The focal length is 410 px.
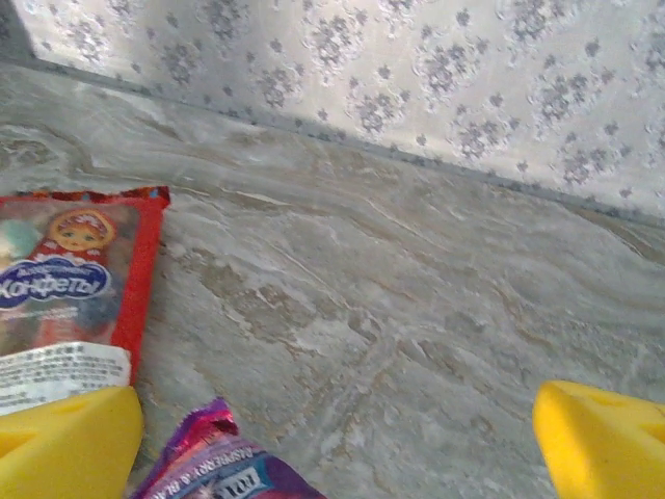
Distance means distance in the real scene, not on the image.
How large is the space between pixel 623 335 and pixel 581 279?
58 millimetres

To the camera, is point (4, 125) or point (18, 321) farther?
point (4, 125)

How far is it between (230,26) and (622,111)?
15.62 inches

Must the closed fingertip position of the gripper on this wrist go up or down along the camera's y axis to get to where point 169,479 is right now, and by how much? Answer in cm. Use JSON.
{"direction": "down", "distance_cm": 7.7}

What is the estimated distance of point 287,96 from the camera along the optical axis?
456 millimetres

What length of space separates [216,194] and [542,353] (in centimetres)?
31.1

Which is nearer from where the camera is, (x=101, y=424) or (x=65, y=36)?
(x=101, y=424)

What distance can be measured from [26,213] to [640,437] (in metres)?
0.342

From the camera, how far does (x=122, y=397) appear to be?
87 millimetres

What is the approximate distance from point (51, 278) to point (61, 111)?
27.4 cm

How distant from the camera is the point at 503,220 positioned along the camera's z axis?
410mm

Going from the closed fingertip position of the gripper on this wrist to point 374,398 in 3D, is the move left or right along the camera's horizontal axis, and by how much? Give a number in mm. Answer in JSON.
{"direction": "right", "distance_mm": 27}

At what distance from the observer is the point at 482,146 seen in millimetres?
443

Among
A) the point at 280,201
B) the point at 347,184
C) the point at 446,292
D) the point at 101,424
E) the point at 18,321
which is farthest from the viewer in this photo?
the point at 347,184

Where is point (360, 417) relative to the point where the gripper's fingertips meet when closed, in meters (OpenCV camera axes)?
(0.016, 0.075, 0.174)

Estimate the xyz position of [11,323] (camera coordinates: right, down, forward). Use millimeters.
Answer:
(-187, 43, 234)

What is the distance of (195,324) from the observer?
0.966ft

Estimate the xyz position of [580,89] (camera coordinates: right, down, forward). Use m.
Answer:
(0.232, -0.151, 0.379)

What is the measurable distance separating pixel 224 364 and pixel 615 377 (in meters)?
0.294

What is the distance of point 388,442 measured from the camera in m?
0.259

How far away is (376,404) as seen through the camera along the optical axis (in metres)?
0.273

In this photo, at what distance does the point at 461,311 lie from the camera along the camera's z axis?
0.331 metres

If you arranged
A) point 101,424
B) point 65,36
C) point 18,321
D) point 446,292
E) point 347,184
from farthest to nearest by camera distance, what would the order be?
point 65,36
point 347,184
point 446,292
point 18,321
point 101,424

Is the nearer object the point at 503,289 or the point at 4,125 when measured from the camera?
the point at 503,289

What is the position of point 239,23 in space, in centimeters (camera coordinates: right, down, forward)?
(-9.6, -23.2, 41.2)

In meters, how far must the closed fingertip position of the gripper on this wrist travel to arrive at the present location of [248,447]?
0.143

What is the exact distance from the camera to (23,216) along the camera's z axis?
27.6 centimetres
